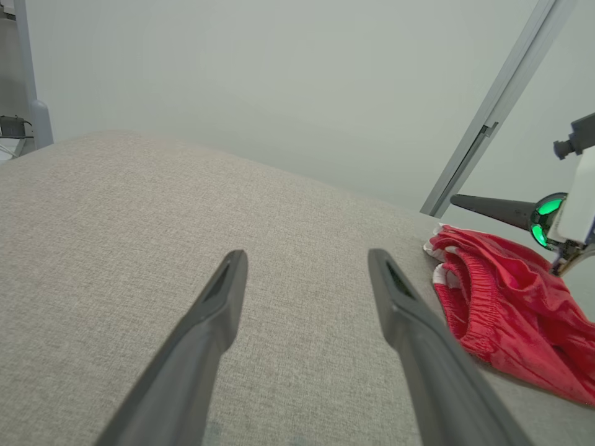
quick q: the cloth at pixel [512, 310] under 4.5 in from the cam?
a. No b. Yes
a.

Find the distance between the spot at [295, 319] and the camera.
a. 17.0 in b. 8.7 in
b.

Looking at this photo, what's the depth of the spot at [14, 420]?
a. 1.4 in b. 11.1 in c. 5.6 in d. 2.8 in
c.

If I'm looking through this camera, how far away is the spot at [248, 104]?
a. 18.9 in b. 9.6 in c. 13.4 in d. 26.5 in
d.

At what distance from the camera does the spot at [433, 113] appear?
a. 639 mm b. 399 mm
a.

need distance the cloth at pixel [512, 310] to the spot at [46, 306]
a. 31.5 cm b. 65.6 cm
a.

